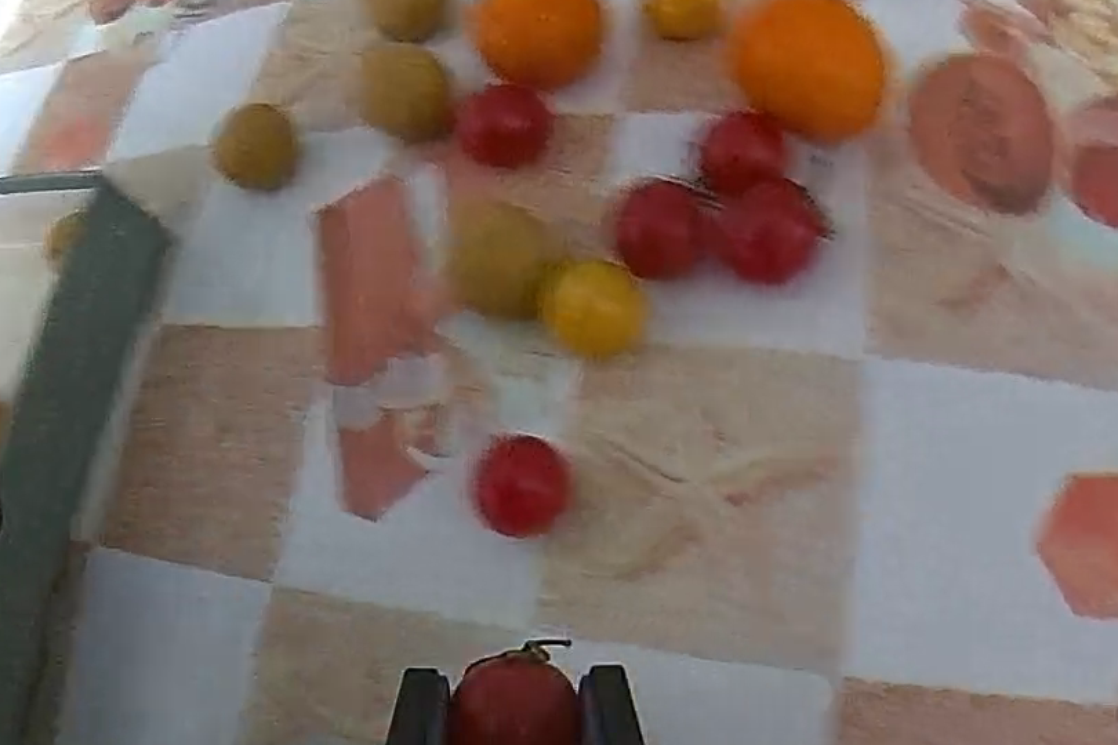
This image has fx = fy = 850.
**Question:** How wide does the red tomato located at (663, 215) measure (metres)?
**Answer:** About 0.020 m.

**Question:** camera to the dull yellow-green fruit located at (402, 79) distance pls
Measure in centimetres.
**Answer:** Estimated at 20.5 cm.

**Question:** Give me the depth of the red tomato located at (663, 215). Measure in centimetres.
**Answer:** I'd say 17.2 cm.

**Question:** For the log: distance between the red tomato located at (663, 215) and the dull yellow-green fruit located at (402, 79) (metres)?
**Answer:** Straight line: 0.085 m.

